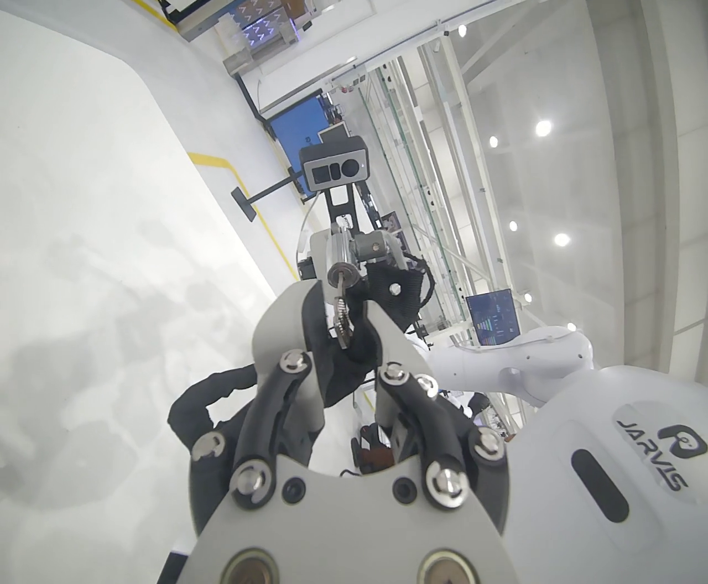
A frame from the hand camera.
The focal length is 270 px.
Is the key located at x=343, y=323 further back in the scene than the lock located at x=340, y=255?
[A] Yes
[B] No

B

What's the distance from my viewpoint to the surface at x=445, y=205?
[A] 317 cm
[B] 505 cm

B

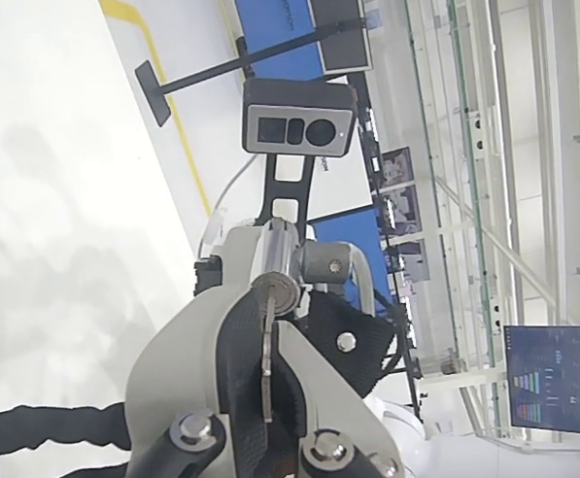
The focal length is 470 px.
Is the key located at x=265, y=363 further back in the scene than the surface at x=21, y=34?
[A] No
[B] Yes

A

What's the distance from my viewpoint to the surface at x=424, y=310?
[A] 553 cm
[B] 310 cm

A

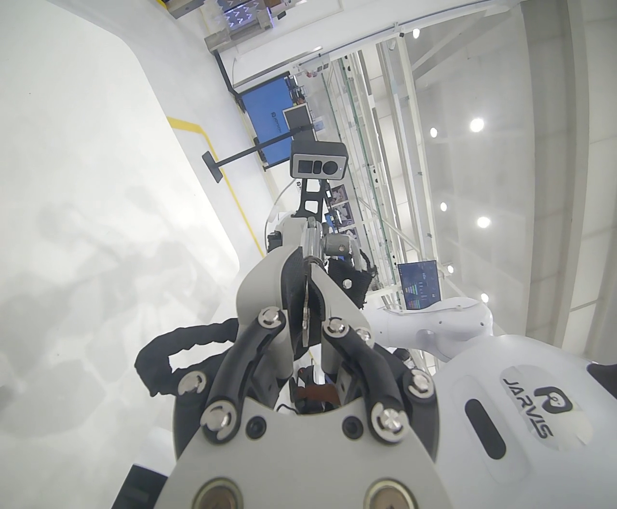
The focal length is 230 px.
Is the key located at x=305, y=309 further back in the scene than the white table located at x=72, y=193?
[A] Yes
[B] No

B

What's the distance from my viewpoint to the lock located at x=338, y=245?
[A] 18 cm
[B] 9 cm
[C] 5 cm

A

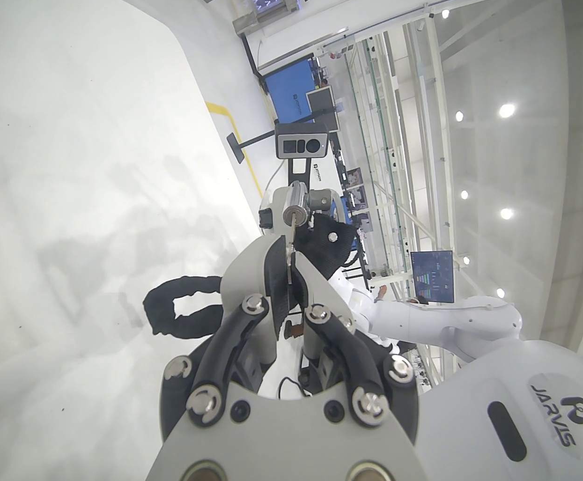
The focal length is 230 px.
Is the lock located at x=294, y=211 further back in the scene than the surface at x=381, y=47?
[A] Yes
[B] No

B

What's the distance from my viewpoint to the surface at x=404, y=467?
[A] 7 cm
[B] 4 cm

B

